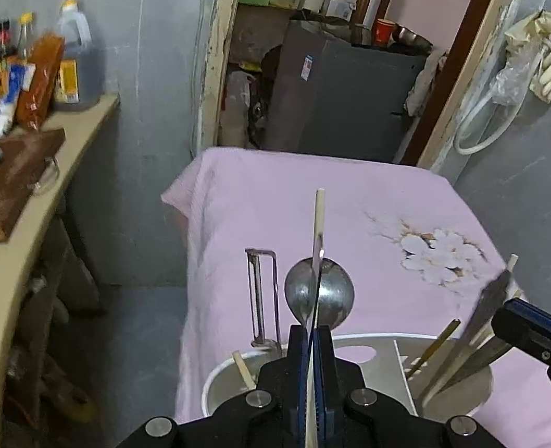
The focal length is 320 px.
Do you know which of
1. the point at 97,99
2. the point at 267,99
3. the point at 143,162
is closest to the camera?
the point at 97,99

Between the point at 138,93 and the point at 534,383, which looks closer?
the point at 534,383

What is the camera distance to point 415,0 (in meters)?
1.198

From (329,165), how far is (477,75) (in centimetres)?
62.6

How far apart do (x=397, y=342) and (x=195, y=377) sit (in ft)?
0.779

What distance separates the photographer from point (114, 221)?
0.917 m

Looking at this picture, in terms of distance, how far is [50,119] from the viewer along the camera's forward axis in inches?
21.72

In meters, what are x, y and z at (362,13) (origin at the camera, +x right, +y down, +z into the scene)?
(0.478, -1.284, 1.584)

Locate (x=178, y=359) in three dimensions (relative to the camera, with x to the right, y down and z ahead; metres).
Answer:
(-0.331, 0.438, 0.961)

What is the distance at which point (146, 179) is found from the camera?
84.8cm

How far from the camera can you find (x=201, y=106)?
29.23 inches

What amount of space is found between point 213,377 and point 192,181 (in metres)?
0.399

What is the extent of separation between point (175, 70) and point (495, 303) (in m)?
0.746

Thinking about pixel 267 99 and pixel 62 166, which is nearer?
pixel 62 166

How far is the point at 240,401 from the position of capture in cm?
7.4

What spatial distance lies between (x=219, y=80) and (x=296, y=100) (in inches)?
24.21

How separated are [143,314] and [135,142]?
617 millimetres

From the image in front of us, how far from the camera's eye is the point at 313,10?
159.7 centimetres

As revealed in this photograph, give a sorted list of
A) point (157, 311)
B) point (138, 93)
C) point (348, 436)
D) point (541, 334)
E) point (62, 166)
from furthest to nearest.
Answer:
point (157, 311)
point (138, 93)
point (62, 166)
point (541, 334)
point (348, 436)

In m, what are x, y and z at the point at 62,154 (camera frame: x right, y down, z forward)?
(-0.376, -0.129, 0.464)

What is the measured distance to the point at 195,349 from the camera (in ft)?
1.138

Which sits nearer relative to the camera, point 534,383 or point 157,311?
point 534,383

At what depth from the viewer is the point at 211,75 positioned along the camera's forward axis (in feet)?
2.283
